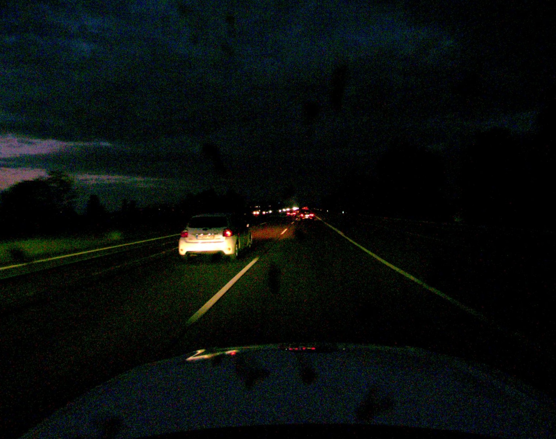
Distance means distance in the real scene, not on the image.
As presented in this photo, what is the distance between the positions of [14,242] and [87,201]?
49684mm

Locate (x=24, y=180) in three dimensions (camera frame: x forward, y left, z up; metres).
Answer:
(45.41, 30.51, 4.70)

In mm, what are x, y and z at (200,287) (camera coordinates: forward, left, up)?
(7279, 1519, -1336)

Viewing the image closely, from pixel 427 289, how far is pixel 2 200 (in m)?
51.6

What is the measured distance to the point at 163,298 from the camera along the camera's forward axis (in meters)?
6.48

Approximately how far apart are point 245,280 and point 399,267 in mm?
4013

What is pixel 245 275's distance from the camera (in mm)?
8467

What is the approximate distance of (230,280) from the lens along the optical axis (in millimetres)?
7874

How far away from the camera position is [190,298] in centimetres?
630

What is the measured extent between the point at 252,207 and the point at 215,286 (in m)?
70.6

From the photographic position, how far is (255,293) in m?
6.57

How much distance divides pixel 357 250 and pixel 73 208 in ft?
167

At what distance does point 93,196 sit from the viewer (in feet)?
191

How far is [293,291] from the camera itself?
6611 mm

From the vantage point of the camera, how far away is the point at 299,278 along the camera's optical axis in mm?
7908

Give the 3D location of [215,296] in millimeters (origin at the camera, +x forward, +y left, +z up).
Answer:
(6441, 1081, -1342)

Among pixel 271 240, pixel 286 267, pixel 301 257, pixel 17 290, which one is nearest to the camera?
pixel 17 290

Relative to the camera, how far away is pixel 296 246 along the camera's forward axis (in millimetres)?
14899

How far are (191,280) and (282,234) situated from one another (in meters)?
14.2

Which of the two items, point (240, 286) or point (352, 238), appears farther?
point (352, 238)

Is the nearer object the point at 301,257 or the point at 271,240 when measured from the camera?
the point at 301,257

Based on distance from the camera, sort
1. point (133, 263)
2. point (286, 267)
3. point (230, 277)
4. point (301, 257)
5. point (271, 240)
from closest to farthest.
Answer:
point (230, 277) → point (286, 267) → point (133, 263) → point (301, 257) → point (271, 240)
